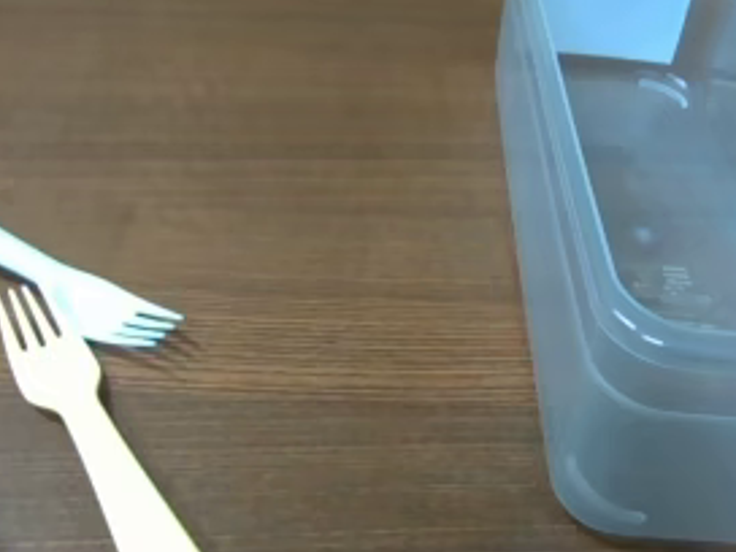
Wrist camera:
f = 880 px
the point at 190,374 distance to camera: 315 millimetres
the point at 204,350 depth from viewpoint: 323 millimetres
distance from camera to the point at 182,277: 350 millimetres
